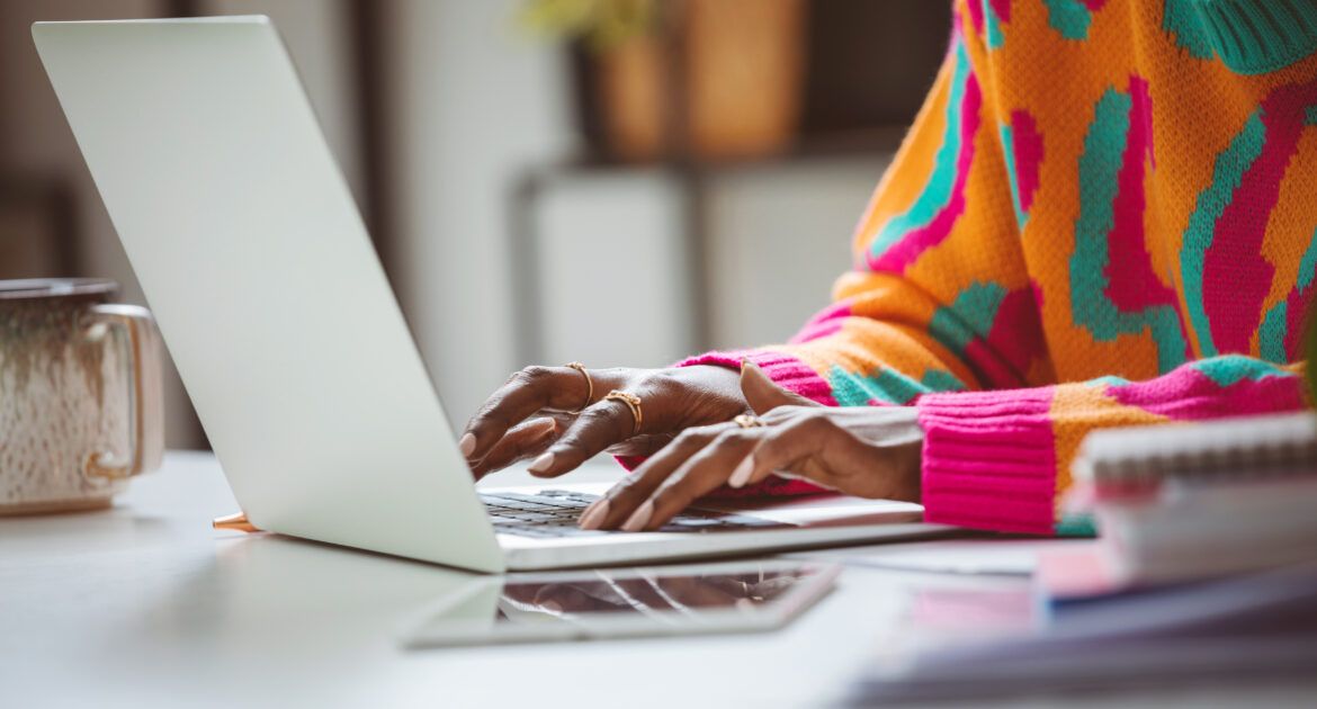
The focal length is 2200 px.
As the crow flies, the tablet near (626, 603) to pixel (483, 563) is 101 mm.
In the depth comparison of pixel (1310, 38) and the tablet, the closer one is the tablet.
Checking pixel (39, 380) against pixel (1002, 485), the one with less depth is pixel (1002, 485).
